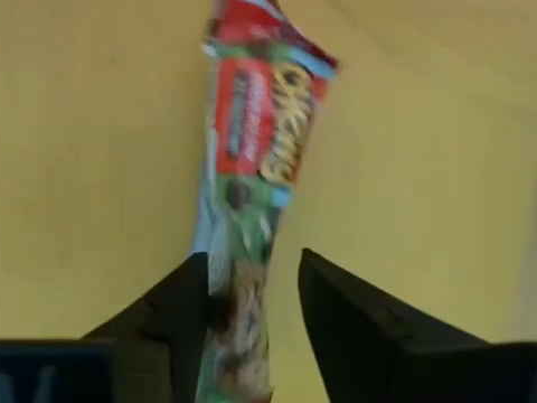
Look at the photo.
Where along the depth axis is the red-green granola bar at (248, 168), counting from the camera?
Seen from the camera, the red-green granola bar at (248, 168) lies at a depth of 8.7 cm.
In the wrist view, how should the gripper be shifted to sit in line with the red-green granola bar at (248, 168)?
Lining the jaws up with the red-green granola bar at (248, 168) requires a translation of 0.3 cm left and 3.3 cm up.
